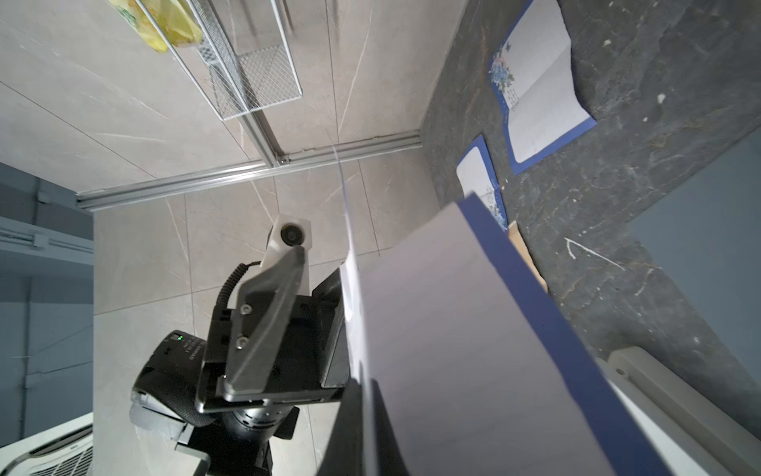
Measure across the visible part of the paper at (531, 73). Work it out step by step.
Real span ≈ 16.0 cm
Opposite edges: (516, 23), (555, 151)
Span in pixels = √((555 − 516)² + (151 − 23)²) = 134 px
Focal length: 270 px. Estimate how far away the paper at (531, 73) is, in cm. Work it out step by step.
Depth = focal length × real span / span in pixels = 270 × 16.0 / 134 = 32.2 cm
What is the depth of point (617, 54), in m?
0.232
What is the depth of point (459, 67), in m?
0.473
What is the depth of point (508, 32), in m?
0.351
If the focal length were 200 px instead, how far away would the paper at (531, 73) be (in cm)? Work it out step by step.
Depth = focal length × real span / span in pixels = 200 × 16.0 / 134 = 23.9 cm
